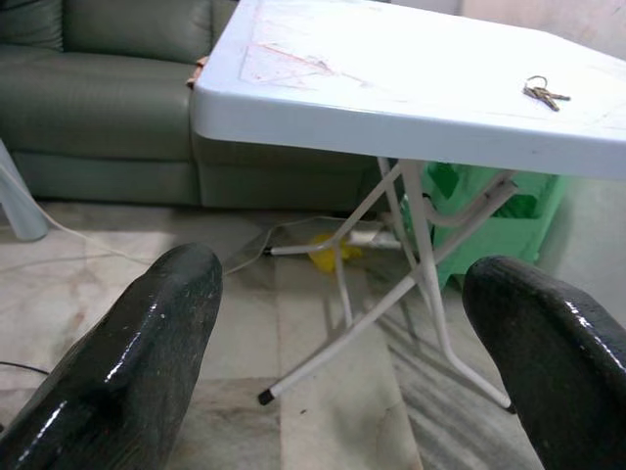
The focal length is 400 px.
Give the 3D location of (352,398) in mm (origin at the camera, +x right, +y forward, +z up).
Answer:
(82, 912, -367)

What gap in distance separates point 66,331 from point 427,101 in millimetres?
964

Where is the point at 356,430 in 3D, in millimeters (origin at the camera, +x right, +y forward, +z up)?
(86, 859, -416)

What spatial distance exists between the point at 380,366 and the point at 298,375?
224 mm

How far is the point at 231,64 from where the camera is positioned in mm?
370

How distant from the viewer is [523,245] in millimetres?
1127

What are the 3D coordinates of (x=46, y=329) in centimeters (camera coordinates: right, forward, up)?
(-63.6, 93.1, -21.5)

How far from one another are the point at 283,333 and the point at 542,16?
1.252 m

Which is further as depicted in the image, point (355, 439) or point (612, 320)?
point (355, 439)

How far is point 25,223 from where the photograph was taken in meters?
1.112

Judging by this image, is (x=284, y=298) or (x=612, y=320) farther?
(x=284, y=298)

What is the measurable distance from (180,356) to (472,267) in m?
0.071

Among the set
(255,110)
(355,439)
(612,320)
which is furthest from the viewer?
(355,439)

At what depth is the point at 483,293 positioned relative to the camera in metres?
0.094

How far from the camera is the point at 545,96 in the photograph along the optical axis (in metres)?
0.433

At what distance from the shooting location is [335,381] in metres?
0.938

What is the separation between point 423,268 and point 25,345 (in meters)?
0.890

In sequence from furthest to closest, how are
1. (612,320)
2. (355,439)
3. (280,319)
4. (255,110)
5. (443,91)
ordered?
(280,319), (355,439), (443,91), (255,110), (612,320)

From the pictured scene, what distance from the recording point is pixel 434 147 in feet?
1.167

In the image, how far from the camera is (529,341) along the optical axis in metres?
0.077

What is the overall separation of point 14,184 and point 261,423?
89.3 cm

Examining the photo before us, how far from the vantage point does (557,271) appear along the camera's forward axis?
1130 mm
